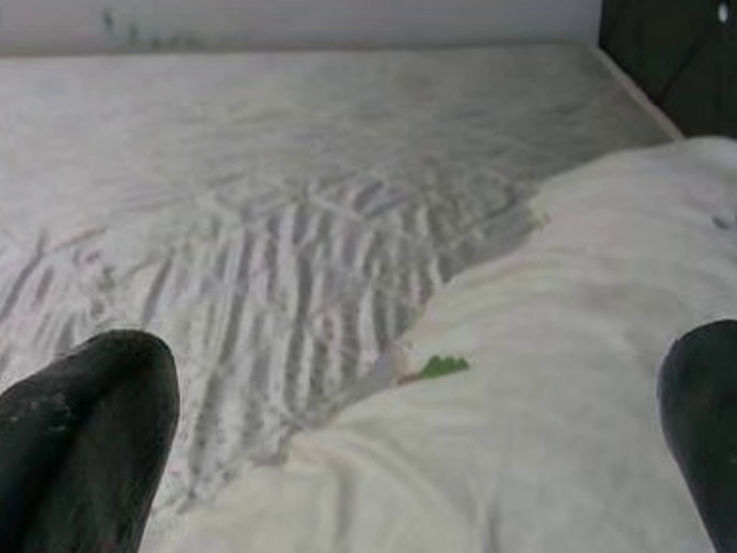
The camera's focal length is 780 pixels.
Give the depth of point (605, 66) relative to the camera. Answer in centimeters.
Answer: 124.3 centimetres.
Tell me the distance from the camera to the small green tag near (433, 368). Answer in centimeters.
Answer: 44.2 centimetres.
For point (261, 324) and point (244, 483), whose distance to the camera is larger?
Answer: Point (261, 324).
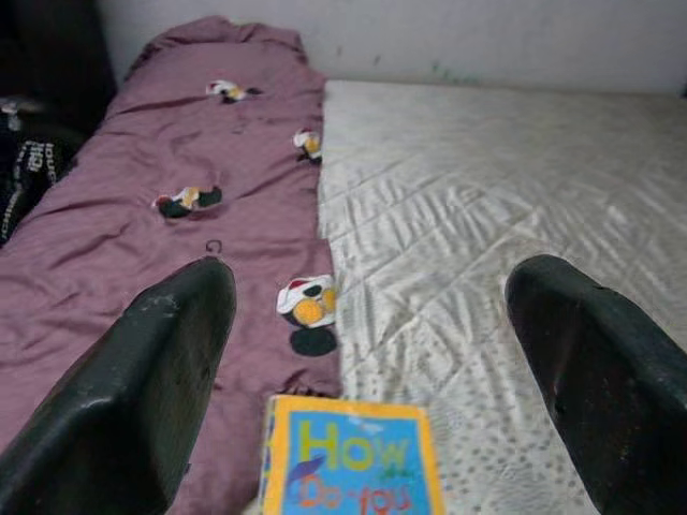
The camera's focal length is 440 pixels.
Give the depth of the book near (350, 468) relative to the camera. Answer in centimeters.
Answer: 39.2 centimetres.
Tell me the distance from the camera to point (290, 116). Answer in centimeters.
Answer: 95.8 centimetres.
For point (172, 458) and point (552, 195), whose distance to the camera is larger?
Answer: Point (552, 195).
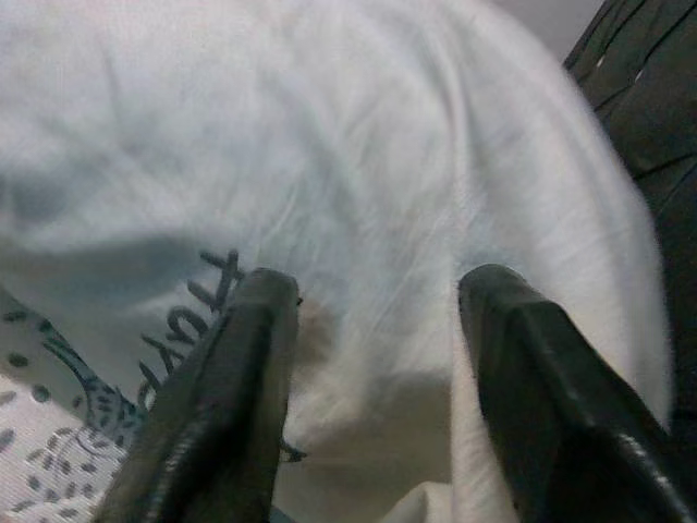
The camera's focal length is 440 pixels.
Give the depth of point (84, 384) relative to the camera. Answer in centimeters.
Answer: 19.3 centimetres.
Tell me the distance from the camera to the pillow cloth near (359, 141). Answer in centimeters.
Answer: 12.3 centimetres.
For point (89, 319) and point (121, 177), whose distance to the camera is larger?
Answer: Point (89, 319).
